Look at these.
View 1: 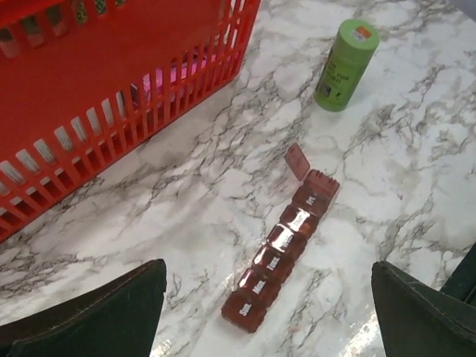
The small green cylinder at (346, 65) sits 0.427 meters from the camera.
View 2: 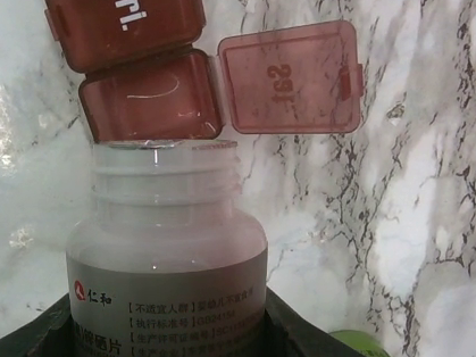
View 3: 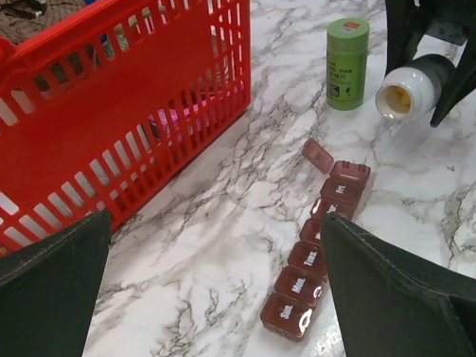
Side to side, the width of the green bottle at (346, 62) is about 0.048 meters.
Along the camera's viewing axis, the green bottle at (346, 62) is 0.448 meters out.
